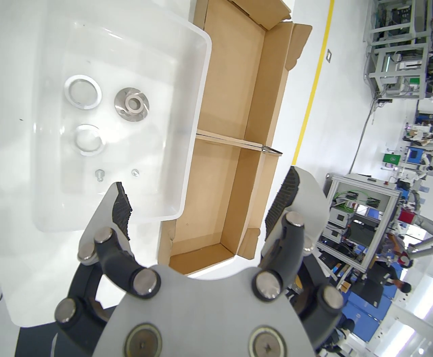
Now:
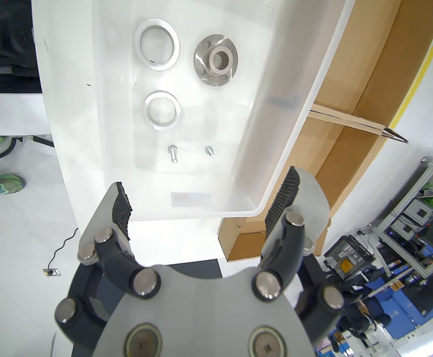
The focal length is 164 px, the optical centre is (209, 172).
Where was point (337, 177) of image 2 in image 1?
[245, 186]
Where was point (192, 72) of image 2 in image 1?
[113, 112]
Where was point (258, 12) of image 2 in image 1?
[160, 75]
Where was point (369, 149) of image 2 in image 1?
[258, 161]
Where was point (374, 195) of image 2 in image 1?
hidden
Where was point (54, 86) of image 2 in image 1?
out of view
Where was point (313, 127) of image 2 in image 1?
[218, 150]
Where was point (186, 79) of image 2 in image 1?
[109, 117]
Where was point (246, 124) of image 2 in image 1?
[164, 149]
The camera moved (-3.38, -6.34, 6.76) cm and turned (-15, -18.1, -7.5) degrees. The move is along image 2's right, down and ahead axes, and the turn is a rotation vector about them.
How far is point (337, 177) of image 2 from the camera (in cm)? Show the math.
Same point in image 1: (245, 186)
Lens distortion: too large to triangulate
Estimated depth ~ 33.1 cm
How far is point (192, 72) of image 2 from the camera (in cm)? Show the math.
Same point in image 1: (113, 112)
Lens distortion: small
Without the rotation = (113, 112) rotated by (15, 18.1, 7.5) degrees = (176, 59)
Shift in x = 176 - 192 = -16 px
Pixels from centre = 176 - 209 = -33 px
Depth = (focal length * move right - pixels from centre * move ahead) / shift = (164 * (-3.38) - (-33) * 6.76) / (-16) = (-554.32 - (-223.08)) / (-16) = -331.24 / (-16) = 20.7 cm
